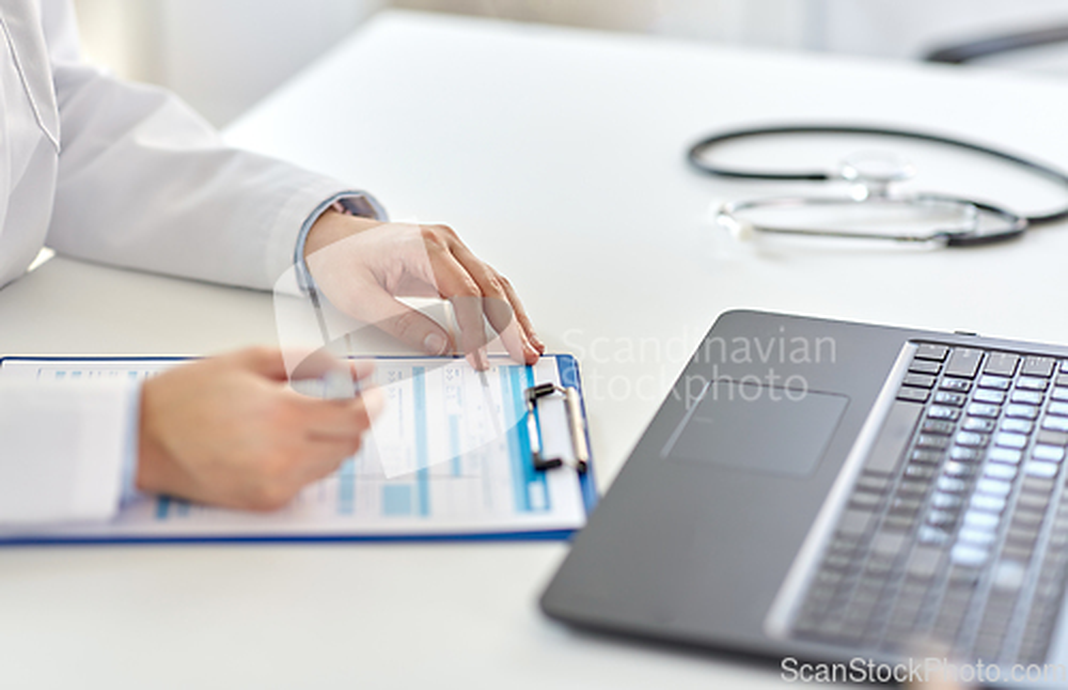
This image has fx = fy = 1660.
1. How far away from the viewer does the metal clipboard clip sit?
It's about 96.4 cm away.
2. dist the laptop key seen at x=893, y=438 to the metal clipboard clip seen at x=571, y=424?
Straight line: 18.3 cm.
